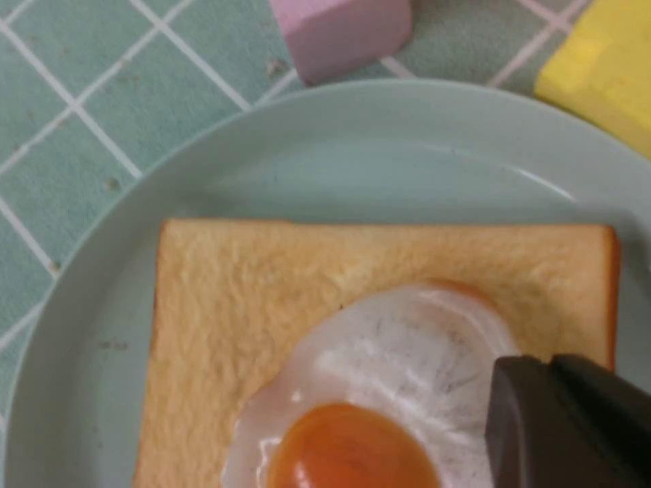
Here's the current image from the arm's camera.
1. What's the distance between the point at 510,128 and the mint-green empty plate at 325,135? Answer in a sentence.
distance from the point at 510,128 to the mint-green empty plate at 325,135 is roughly 5.3 cm
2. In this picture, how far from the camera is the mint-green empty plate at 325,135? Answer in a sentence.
Looking through the camera, the mint-green empty plate at 325,135 is about 18.6 cm away.
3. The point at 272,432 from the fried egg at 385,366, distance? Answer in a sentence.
The Euclidean distance from the point at 272,432 to the fried egg at 385,366 measures 3.1 cm.
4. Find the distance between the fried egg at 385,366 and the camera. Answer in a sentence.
Seen from the camera, the fried egg at 385,366 lies at a depth of 14.2 cm.
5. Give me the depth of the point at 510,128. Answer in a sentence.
The distance between the lens and the point at 510,128 is 16.4 cm.
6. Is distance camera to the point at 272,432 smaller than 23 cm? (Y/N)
Y
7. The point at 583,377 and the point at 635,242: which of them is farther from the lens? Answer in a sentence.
As for the point at 583,377 and the point at 635,242, the farther away is the point at 635,242.
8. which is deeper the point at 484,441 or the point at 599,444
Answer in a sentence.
Between the point at 484,441 and the point at 599,444, the object deeper in the scene is the point at 484,441.
